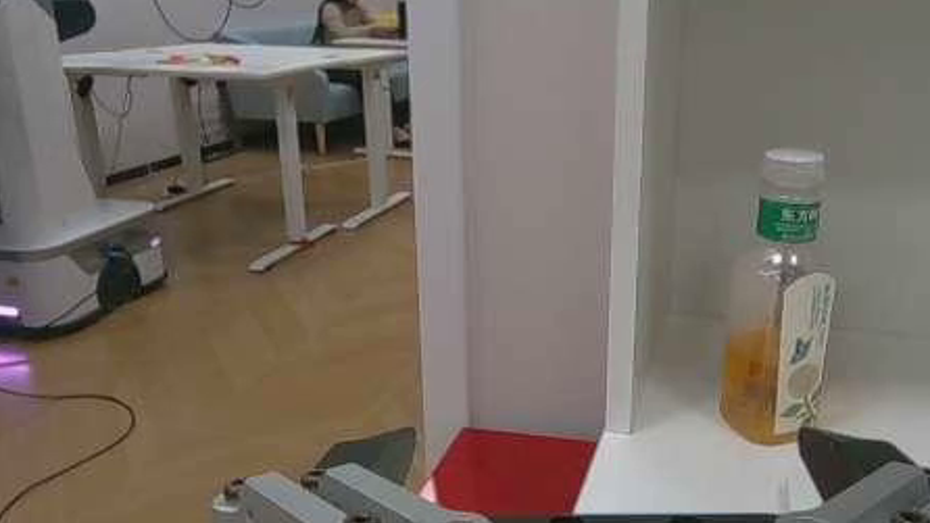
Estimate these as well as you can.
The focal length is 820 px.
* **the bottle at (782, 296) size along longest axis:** 20 cm
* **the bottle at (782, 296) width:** 7 cm
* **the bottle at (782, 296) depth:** 53 cm
